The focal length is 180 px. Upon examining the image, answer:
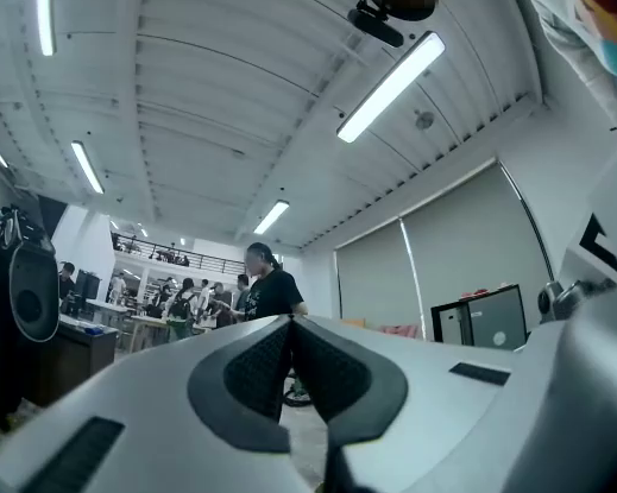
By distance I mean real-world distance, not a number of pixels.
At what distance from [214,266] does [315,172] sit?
18.039 feet

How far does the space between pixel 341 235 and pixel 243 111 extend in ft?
9.914

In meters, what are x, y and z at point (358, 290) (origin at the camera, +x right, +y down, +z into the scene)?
(1.008, 0.892, 3.588)

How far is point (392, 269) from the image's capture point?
3038mm

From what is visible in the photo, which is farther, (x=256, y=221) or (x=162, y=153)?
(x=256, y=221)

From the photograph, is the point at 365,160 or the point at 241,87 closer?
the point at 241,87

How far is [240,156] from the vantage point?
202.7 cm

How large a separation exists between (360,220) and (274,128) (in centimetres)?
237.5

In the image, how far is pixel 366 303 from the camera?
133.52 inches

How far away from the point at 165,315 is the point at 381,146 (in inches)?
154.51

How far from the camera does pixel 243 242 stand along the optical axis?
13.938 ft

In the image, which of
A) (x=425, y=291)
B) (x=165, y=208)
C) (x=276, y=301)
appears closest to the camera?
(x=276, y=301)

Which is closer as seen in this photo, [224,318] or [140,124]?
[140,124]

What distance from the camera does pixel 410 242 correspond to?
9.236 feet

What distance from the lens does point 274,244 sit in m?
4.607

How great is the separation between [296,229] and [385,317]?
2.552 m

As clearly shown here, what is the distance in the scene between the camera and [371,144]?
6.524 feet

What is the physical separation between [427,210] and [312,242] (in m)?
2.840

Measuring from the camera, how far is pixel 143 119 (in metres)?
1.245

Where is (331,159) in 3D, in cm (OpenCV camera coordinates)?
(31.6, -114.0, 221.0)

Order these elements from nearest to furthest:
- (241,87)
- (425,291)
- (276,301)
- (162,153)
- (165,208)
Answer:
(276,301)
(241,87)
(162,153)
(425,291)
(165,208)

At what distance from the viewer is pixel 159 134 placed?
4.910 ft

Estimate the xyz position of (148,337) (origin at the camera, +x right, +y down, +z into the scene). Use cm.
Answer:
(-307.8, 191.5, 257.4)
